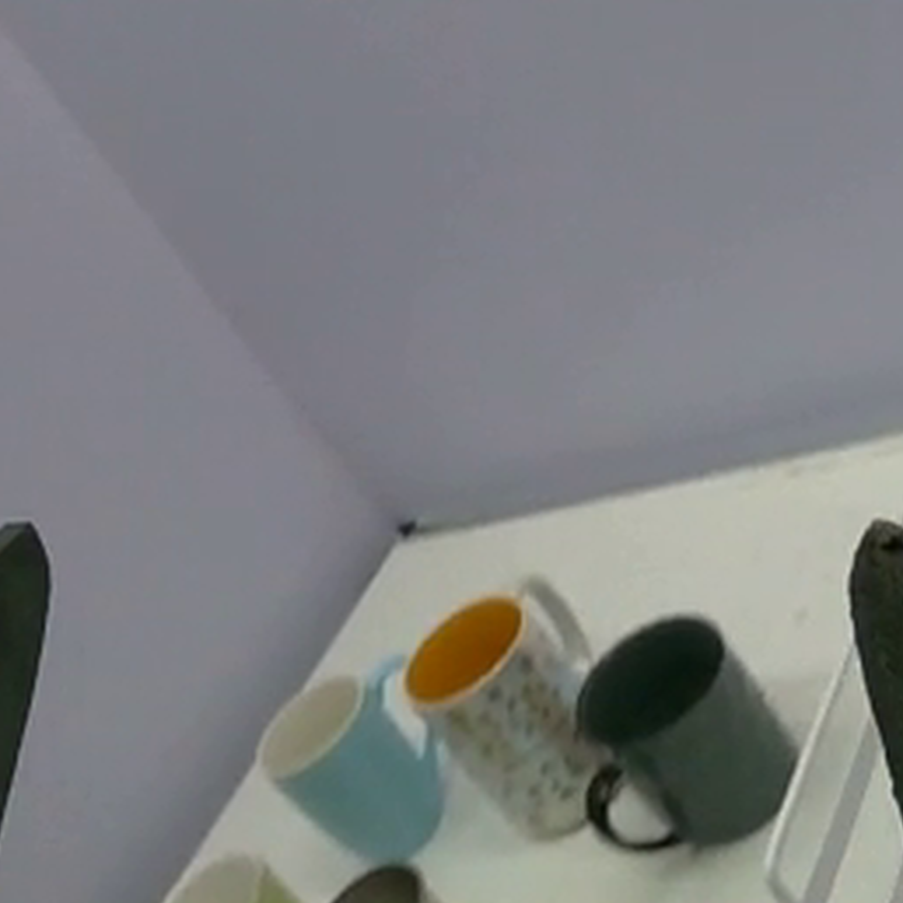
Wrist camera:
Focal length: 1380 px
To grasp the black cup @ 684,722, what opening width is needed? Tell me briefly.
To fit around the black cup @ 684,722, the fingers should spread 0.10 metres.
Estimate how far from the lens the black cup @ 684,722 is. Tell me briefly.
Along the camera's viewing axis, the black cup @ 684,722 is 0.67 metres out.
